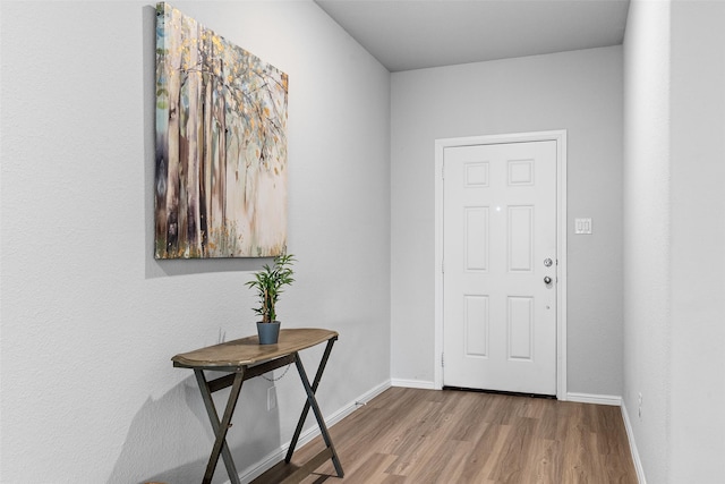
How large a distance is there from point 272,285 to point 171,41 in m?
1.08

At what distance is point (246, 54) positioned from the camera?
2807 millimetres

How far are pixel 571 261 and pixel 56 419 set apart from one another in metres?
3.62

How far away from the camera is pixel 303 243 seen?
3.46 m

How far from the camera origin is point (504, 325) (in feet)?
15.2

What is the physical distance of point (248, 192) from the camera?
9.29ft

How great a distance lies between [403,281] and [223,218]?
8.36ft

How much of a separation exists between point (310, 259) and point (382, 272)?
1.32 meters

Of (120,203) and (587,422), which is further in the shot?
(587,422)

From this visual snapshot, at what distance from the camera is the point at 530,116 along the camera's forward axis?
4.57 meters

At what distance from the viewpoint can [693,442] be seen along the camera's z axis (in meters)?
1.84

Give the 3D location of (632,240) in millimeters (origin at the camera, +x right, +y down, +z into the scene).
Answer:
(1504, -6, 3338)

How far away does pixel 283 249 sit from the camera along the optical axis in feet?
10.3

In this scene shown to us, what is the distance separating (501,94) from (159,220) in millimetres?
3222

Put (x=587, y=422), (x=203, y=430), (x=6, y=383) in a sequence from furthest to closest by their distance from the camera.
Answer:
1. (x=587, y=422)
2. (x=203, y=430)
3. (x=6, y=383)

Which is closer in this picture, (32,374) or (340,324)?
(32,374)

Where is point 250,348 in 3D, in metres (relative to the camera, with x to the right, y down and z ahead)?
(-0.46, 0.44, 2.45)

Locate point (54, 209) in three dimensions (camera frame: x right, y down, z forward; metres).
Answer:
(-0.94, -0.10, 1.83)

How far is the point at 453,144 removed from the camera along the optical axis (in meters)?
4.79

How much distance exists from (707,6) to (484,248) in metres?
2.99

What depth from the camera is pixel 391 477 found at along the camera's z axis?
296 centimetres

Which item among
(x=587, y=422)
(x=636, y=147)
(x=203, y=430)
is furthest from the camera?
(x=587, y=422)

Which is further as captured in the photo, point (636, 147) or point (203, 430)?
point (636, 147)
